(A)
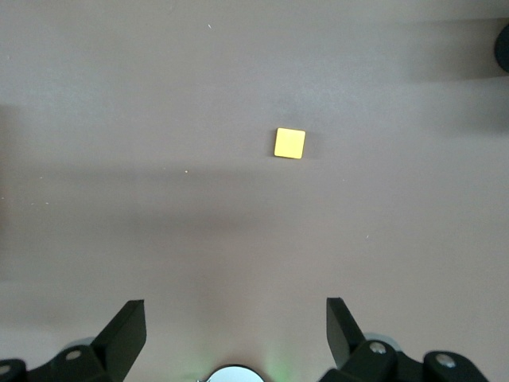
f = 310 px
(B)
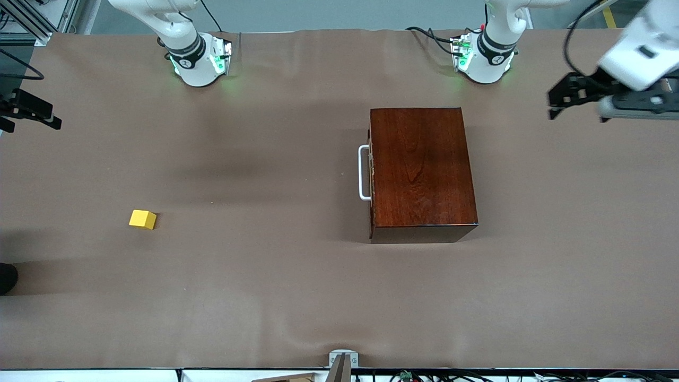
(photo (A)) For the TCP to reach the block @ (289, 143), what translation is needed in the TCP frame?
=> right: 7.5 cm / up: 10.1 cm / forward: 40.9 cm
